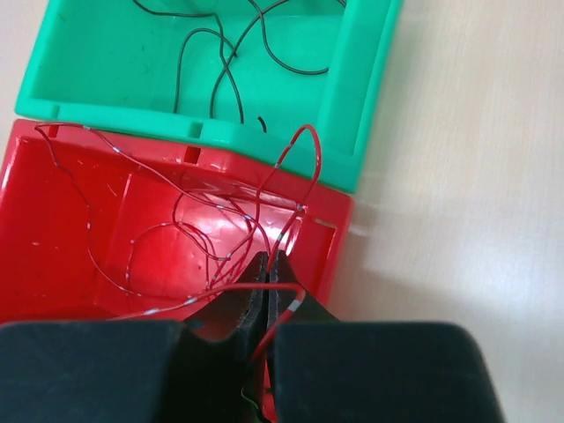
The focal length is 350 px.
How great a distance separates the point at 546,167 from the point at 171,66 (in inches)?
9.38

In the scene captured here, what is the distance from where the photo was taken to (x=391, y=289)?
7.07 inches

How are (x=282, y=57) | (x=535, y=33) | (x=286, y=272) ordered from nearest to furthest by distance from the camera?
1. (x=286, y=272)
2. (x=535, y=33)
3. (x=282, y=57)

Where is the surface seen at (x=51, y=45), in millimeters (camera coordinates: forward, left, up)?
(187, 126, 91)

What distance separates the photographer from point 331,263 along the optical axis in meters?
0.163

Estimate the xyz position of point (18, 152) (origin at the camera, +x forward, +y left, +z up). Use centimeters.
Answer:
(18.4, 14.2, 3.3)

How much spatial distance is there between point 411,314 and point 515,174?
85 millimetres

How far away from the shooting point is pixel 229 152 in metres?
0.136

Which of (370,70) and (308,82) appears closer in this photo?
(370,70)

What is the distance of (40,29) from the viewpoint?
0.615 ft

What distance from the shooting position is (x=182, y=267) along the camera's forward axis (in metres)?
0.225

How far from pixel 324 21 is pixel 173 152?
0.132m

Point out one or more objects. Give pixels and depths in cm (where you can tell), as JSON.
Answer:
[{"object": "red bin", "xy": [62, 282], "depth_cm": 21.9}, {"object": "green bin", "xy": [106, 70], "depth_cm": 21.4}, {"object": "single red wire", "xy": [318, 162]}]

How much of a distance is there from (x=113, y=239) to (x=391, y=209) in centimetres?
19.0

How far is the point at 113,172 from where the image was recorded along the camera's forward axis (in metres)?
0.237

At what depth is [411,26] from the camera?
0.637ft

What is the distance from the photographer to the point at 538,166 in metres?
0.163

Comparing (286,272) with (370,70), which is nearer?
(286,272)
